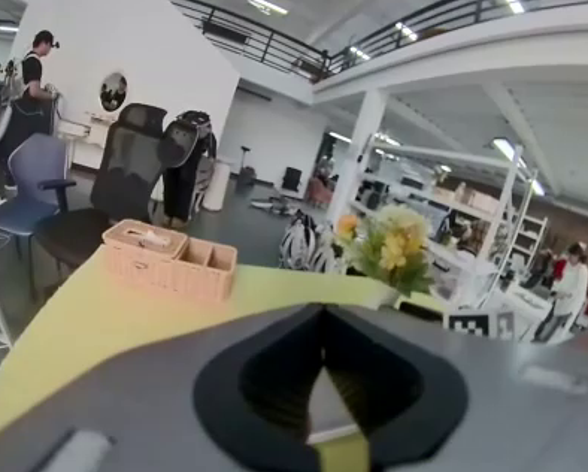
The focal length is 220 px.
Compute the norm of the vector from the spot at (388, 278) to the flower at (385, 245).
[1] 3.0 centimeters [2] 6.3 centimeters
2
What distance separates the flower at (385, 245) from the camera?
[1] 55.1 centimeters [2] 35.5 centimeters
2
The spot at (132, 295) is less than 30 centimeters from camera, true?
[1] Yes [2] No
2
